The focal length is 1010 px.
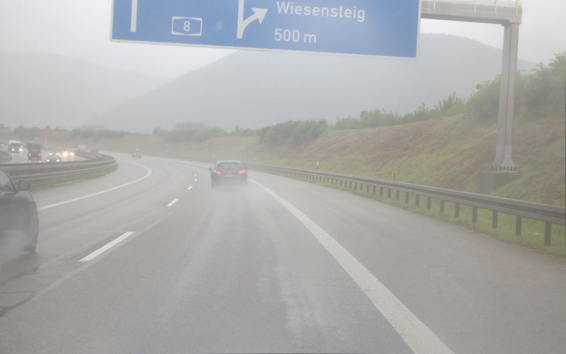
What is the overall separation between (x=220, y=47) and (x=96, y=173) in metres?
6.25

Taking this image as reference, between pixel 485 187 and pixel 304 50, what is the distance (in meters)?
8.06

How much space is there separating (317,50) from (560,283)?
2466 cm

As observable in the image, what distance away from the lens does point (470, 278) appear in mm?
36083

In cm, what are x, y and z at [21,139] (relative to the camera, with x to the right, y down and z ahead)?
(-910, -118, 3546)

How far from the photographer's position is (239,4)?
35876 mm

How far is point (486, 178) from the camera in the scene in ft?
118

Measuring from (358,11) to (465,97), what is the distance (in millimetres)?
4906

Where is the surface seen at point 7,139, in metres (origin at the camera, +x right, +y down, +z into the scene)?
(-9.53, -1.18, 35.20)

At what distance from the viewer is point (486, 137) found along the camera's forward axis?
36.1 m

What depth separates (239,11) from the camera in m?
35.9

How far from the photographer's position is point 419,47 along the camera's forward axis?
3619 centimetres

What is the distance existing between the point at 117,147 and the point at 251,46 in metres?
5.97

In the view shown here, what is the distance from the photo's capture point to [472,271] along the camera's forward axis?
36.0 meters

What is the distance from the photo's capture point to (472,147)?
36.2m

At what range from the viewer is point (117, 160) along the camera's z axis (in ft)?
118

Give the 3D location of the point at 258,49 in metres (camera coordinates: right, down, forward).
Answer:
(-0.80, -4.38, 36.04)

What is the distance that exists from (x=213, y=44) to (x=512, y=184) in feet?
38.5
